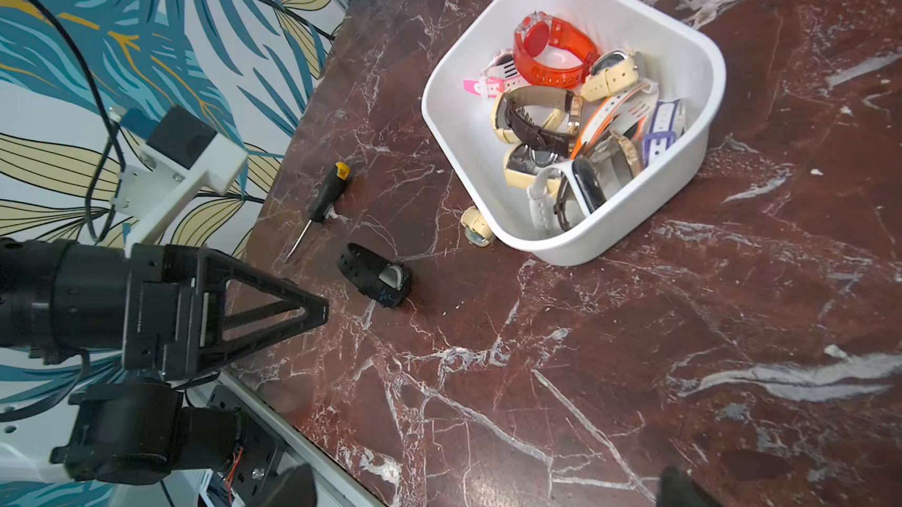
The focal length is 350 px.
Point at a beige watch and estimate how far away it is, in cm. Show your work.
Location: (615, 72)
Endpoints: (582, 87), (637, 60)
Size in the image = √((637 − 582)² + (87 − 60)²) = 61 px
Physical size ≈ 4.4 cm
Depth = focal length × physical size / size in the image = 350 × 4.4 / 61 = 25.2 cm
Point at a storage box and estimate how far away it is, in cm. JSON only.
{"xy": [615, 19], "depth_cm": 26.5}
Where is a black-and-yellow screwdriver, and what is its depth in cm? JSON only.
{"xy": [335, 181], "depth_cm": 48.8}
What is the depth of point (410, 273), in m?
0.376
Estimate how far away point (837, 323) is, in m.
0.188
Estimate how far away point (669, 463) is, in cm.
20.8
